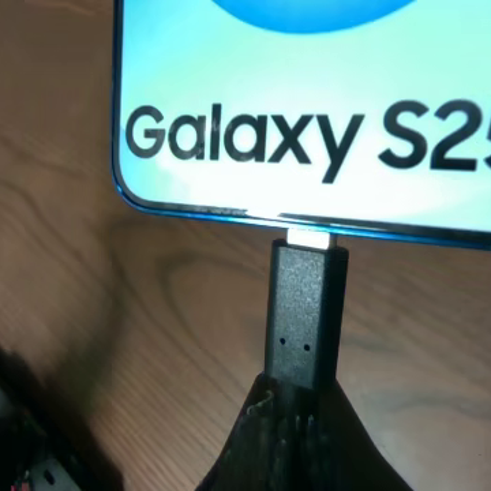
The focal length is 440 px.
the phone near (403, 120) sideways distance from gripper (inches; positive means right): +0.8
